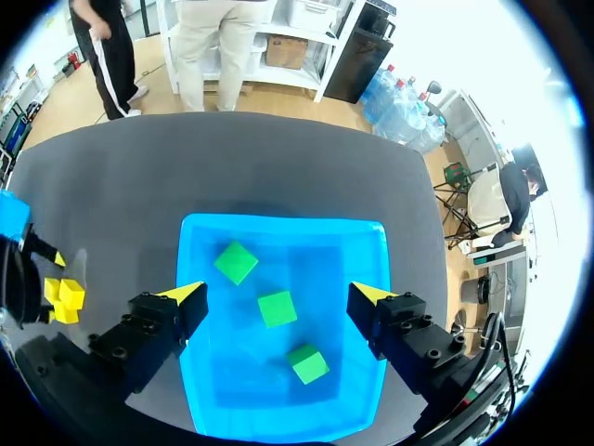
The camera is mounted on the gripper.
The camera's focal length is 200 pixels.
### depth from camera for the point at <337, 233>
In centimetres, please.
Approx. 15.6 centimetres

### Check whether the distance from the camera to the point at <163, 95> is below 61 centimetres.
Nope

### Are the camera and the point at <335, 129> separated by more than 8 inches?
Yep

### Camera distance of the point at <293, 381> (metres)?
Approx. 0.164 metres

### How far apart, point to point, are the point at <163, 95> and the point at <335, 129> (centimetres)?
Approx. 150.8 centimetres

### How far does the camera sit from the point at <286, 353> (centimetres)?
Approx. 17.4 centimetres

